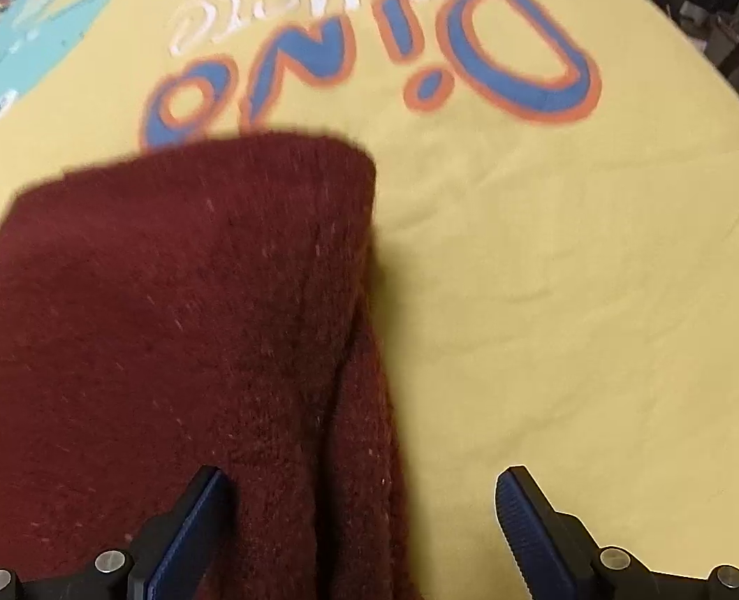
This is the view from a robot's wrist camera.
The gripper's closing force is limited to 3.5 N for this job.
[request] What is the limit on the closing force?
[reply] 3.5 N
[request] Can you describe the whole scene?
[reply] A gripper with two dark fingers is held open over a folded, fuzzy dark red piece of fabric. The fabric lies on a yellow cloth printed with blue and orange lettering. A patch of turquoise shows in the top left corner.
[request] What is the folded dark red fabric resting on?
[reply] It is resting on the yellow cloth with printed lettering.
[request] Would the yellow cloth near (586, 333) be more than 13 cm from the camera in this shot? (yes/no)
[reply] Yes
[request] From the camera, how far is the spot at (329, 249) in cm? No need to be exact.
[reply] About 16 cm
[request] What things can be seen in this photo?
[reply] A folded dark red fabric item, a yellow printed cloth and the two fingers of a gripper are in view.
